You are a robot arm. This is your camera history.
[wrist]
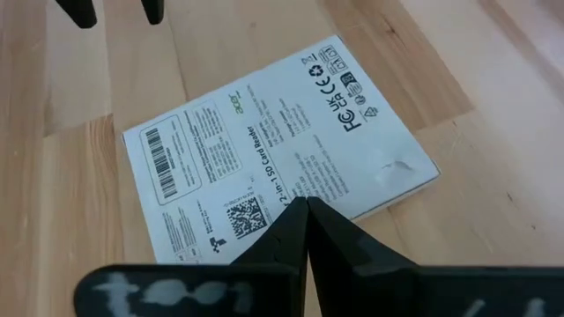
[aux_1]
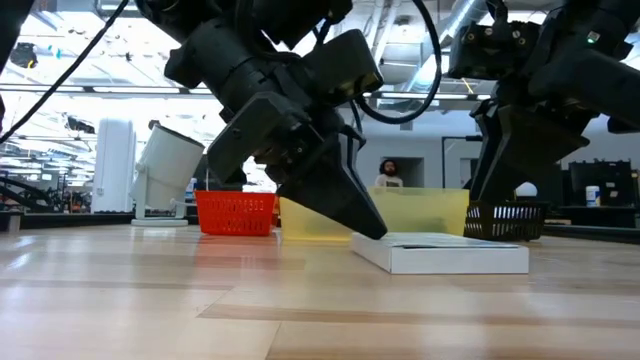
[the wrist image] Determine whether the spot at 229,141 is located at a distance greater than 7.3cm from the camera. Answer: yes
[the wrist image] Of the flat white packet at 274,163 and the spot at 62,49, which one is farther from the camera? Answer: the spot at 62,49
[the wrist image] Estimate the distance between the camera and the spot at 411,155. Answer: 11.0cm
